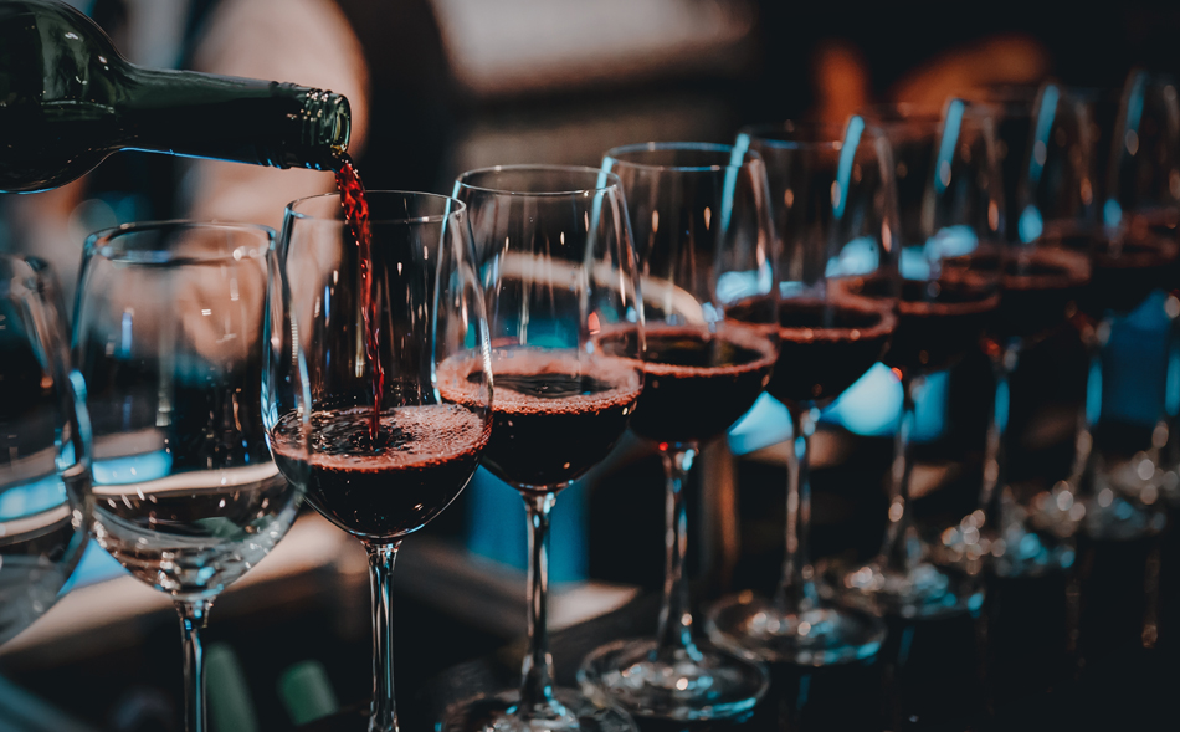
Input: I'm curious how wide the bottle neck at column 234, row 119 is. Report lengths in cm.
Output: About 2.5 cm across.
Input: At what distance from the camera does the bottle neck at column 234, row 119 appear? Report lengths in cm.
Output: I'd estimate 55.4 cm.
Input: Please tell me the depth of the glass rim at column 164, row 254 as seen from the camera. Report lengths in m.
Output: Estimated at 0.573 m.
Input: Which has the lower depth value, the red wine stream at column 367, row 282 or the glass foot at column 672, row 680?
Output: The red wine stream is nearer.
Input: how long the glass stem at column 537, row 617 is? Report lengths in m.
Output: It's about 0.082 m long.
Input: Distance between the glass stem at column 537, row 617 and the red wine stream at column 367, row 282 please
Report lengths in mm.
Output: Approximately 156 mm.
